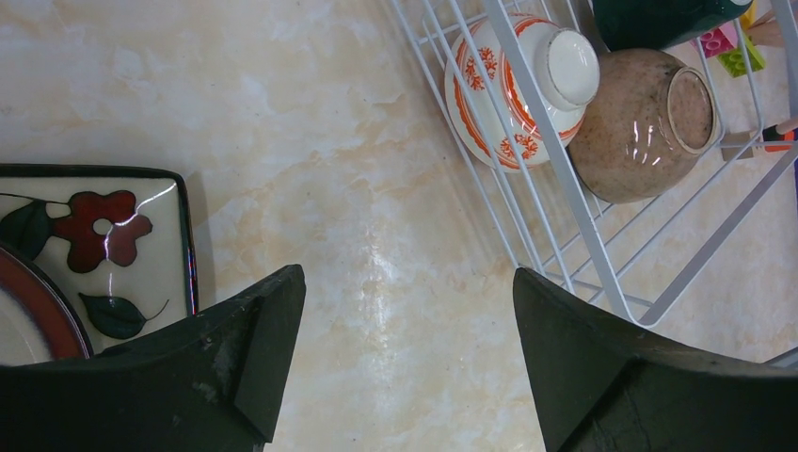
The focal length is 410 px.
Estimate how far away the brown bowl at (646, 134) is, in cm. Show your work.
True span ≈ 11.5 cm
Edges: (621, 202), (671, 56)
Span in pixels = √((671 − 621)² + (202 − 56)²) = 154 px
Distance from the camera = focal length × true span ÷ span in pixels = 410 × 11.5 ÷ 154 = 30.6 cm
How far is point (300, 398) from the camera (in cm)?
25.5
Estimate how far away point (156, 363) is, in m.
0.064
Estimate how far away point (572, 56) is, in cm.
24.9
